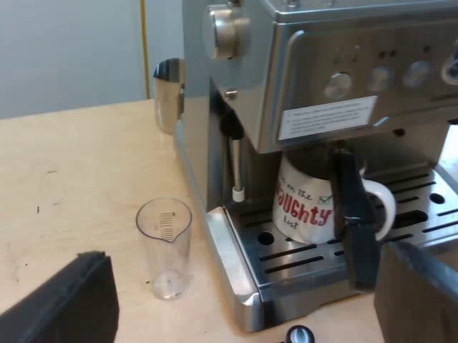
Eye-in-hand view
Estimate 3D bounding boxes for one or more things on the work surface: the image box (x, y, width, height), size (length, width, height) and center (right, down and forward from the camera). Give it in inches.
- clear plastic measuring cup: [136, 198, 56, 102], [2.0, 1.9, 4.4], [-2.5, 3.3, 17.3] in

